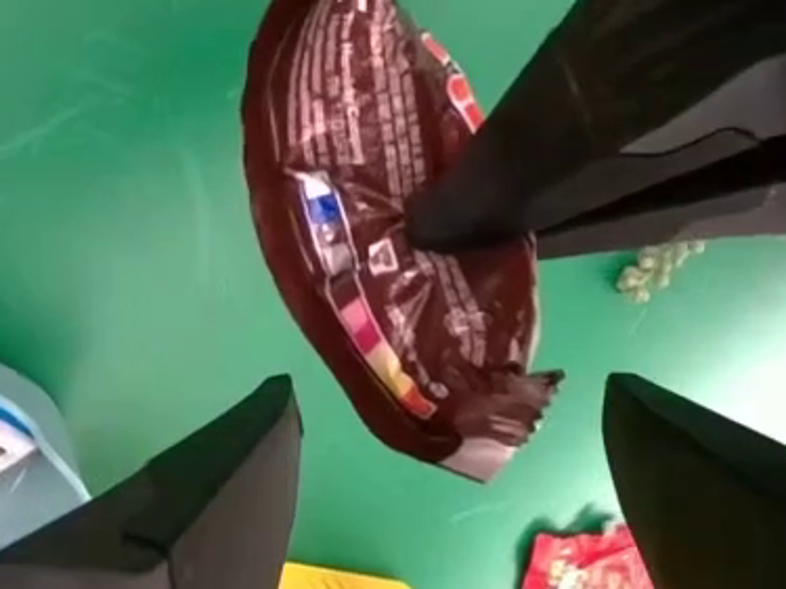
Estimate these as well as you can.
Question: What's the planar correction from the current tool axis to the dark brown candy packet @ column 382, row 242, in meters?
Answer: Left: 0.010 m, then up: 0.025 m

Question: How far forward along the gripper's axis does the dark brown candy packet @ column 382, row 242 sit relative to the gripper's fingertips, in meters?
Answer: About 0.014 m

